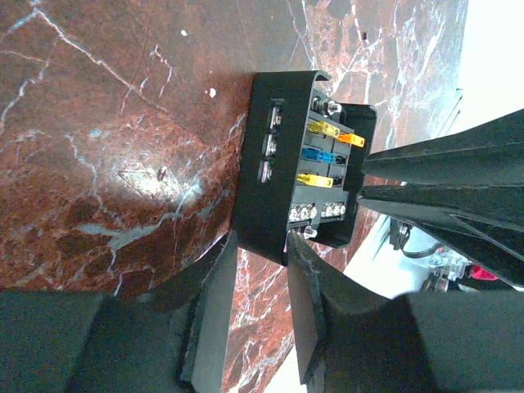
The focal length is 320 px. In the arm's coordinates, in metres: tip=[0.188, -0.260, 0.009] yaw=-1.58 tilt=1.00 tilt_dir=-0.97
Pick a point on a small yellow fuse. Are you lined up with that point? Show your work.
Small yellow fuse: pixel (348, 138)
Where the gripper would land if lowered vertically: (249, 235)
Gap right in the picture ≈ 0.063 m
Gap up in the picture ≈ 0.038 m
Picture right, in the arm's axes = (cos(yaw), sin(yaw)) = (cos(-1.58), sin(-1.58)) = (-0.009, -1.000)
Picture up, in the arm's axes = (-sin(yaw), cos(yaw)) = (1.000, -0.009)
Move = gap right · picture right + gap up · picture up = 0.063 · (-0.009, -1.000) + 0.038 · (1.000, -0.009) = (0.037, -0.063) m
New position = tip + move = (0.188, -0.260) + (0.037, -0.063) = (0.225, -0.323) m
Length of the move = √(0.037² + (-0.063)²) = 0.073 m
Lined up (within 0.02 m)? 0.073 ≥ 0.02, so no
